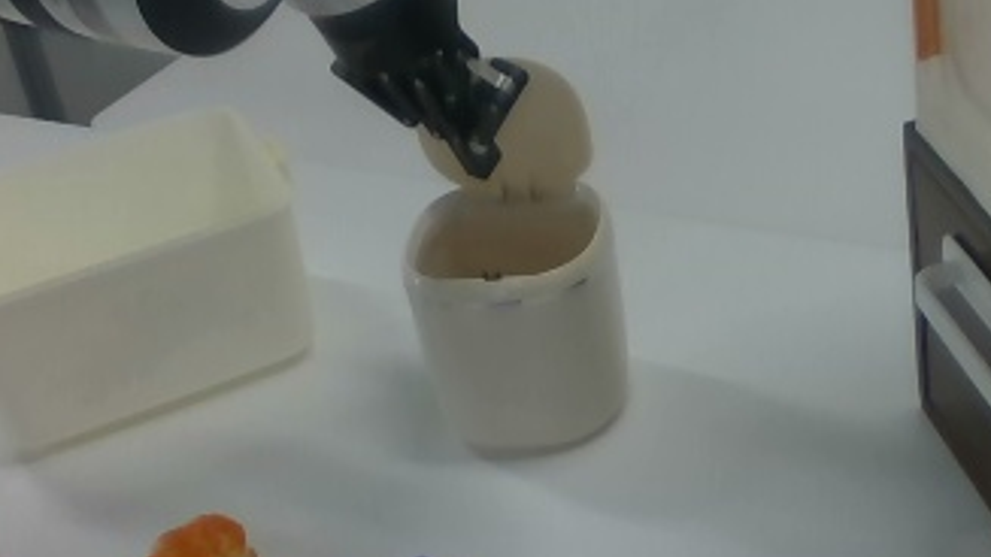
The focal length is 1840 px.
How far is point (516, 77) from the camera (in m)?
0.997
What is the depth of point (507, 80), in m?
0.996
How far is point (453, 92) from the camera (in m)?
1.009
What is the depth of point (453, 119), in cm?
103.0
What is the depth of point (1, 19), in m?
0.875
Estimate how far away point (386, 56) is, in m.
0.962
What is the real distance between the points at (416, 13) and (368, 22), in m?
0.026
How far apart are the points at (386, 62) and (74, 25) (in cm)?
17.8
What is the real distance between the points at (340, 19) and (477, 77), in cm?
8.6
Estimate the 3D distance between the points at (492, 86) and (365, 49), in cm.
7.5
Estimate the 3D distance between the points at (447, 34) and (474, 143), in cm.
10.2
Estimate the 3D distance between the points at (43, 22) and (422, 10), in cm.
19.4
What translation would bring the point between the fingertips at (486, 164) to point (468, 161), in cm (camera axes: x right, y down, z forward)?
-1.0, -0.1, -1.4
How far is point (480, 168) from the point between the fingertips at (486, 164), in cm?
1.7
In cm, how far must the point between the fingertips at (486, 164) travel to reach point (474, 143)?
3.5
